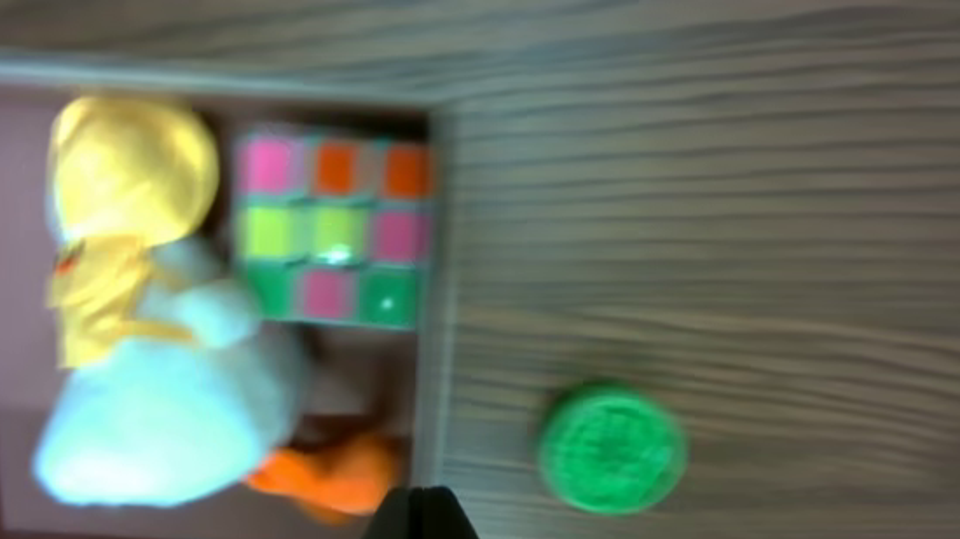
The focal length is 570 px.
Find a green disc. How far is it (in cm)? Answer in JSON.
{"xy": [611, 442], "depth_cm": 21.9}
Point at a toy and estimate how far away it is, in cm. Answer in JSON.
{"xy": [177, 407], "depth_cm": 16.4}
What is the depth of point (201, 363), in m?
0.166
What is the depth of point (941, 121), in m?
0.213
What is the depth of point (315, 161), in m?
0.164
